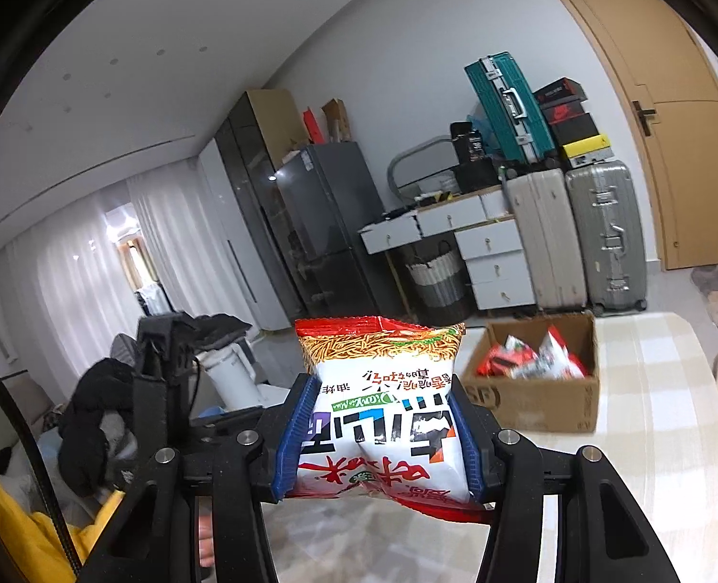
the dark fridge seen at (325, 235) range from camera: 2.35 m
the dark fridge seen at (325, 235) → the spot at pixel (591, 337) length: 2.14 m
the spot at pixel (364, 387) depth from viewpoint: 0.10 m
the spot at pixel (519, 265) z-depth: 1.47 m
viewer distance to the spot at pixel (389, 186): 2.37 m
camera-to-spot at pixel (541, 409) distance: 0.33 m
